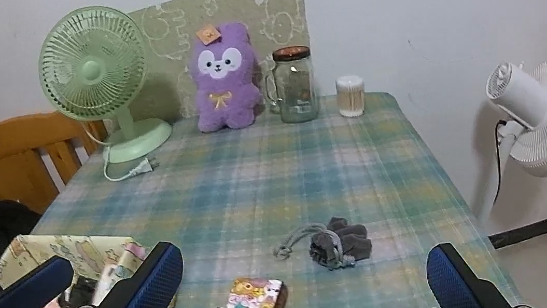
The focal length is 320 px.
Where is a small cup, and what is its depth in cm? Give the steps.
Pixel: (348, 86)
Endpoints: (349, 75), (349, 117)
Size in the image = 117 - 75 = 42 px
Real size ~ 8.2 cm
Depth = focal length * real size / size in the image = 320 * 8.2 / 42 = 62.5 cm
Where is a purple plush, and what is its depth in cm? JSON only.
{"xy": [221, 68], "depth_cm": 60.0}
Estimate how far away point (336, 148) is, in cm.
53.0
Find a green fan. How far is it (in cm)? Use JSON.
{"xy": [92, 58], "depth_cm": 44.3}
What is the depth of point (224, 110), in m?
0.618
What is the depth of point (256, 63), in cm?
65.1
